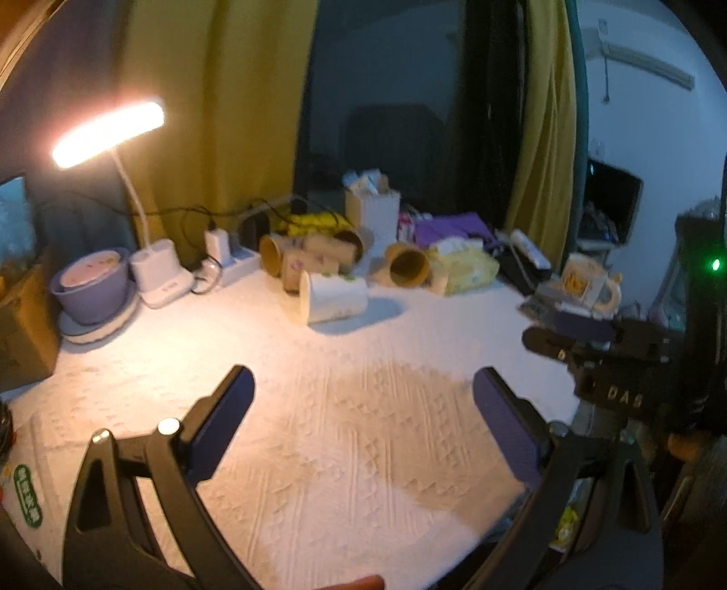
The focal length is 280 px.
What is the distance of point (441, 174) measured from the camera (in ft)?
3.543

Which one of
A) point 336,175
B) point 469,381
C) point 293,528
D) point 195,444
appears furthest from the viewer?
point 336,175

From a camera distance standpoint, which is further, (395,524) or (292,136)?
(292,136)

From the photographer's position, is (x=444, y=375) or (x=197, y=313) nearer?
(x=444, y=375)

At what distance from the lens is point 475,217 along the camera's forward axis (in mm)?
675

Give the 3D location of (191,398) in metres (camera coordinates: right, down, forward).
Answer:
(-0.185, 0.113, 0.246)

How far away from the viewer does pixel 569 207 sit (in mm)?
878

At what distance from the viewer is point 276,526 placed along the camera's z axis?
6.05 inches

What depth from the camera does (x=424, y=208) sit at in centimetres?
109.8

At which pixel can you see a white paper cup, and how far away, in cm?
[334,297], 35.1 cm

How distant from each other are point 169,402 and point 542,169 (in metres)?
1.276

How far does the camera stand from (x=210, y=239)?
43.4 centimetres

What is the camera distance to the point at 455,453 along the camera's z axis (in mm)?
223

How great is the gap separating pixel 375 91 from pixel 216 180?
54.1cm

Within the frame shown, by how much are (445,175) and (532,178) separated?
0.389m

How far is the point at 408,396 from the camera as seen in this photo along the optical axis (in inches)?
11.10

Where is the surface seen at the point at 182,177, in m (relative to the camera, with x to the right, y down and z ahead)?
(-0.317, -0.207, 0.385)

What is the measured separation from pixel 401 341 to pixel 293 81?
47.8 centimetres
